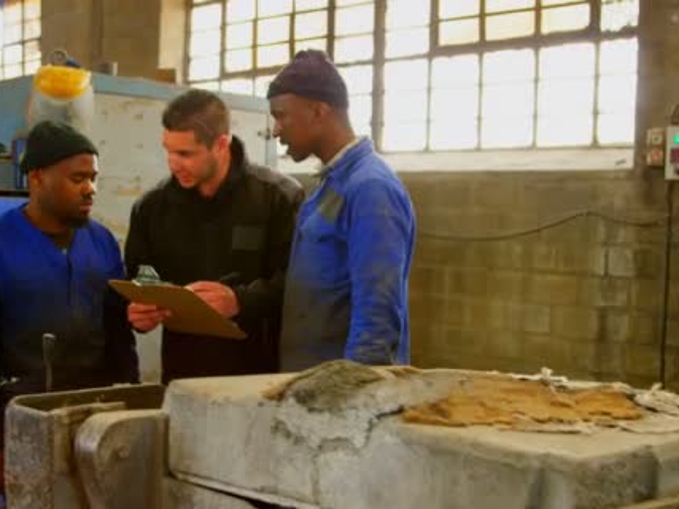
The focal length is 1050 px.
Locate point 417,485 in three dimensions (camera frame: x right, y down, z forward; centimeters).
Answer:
(9, 27, 123)

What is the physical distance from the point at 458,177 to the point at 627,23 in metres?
1.12

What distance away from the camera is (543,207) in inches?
203

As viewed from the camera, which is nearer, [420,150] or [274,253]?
[274,253]

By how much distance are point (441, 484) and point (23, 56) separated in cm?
832

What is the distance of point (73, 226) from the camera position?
2.81 metres

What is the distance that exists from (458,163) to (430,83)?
604 mm

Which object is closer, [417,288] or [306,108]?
[306,108]

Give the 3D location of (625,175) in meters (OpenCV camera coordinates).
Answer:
(1.31, -0.36, 4.89)

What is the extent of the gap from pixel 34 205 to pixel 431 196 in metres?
3.12

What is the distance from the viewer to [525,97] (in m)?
5.60

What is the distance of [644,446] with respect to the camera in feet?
4.07

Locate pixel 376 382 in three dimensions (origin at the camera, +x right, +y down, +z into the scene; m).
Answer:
(0.05, 0.17, 1.39)

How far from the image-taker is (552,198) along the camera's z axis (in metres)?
5.12

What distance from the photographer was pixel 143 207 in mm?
3057

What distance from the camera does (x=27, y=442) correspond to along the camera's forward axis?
1.53 meters

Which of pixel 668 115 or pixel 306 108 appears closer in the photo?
pixel 306 108

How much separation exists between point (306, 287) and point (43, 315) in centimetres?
72

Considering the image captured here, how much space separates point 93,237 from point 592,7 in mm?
3394

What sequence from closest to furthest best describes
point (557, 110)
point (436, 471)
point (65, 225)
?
point (436, 471), point (65, 225), point (557, 110)

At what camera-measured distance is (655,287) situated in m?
4.78

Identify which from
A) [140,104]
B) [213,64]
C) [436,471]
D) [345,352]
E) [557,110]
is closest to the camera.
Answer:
[436,471]

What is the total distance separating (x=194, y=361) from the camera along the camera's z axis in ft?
9.76
